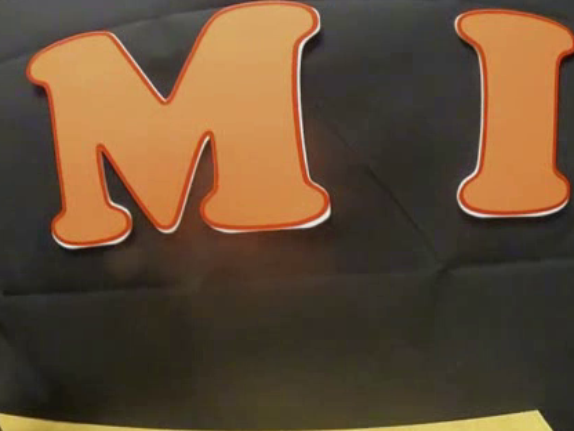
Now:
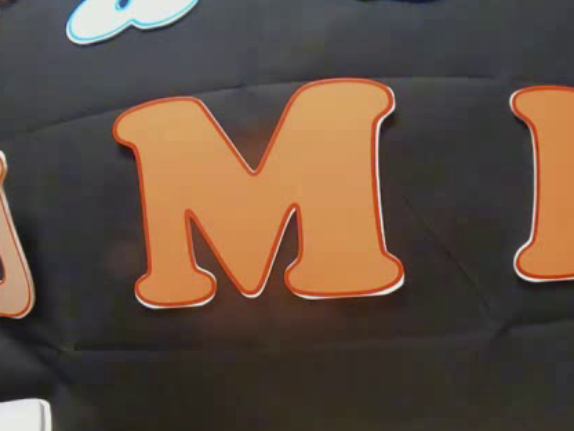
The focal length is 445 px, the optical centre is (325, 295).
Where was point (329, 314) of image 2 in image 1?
[252, 250]
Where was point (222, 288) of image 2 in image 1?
[137, 223]
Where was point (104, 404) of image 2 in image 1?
[34, 351]
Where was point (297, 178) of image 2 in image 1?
[211, 105]
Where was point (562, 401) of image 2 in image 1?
[513, 350]
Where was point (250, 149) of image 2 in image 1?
[162, 78]
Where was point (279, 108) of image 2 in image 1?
[193, 34]
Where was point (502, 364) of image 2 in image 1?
[445, 307]
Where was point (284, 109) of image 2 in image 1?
[199, 35]
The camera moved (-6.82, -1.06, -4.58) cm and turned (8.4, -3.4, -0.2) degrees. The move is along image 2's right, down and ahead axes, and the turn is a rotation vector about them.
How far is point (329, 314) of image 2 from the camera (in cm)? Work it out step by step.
Same point in image 1: (252, 250)
Lens distortion: too large to triangulate
Depth by eye ≈ 63.0 cm
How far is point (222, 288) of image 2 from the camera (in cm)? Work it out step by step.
Same point in image 1: (137, 223)
Lens distortion: too large to triangulate
Depth by eye ≈ 62.1 cm
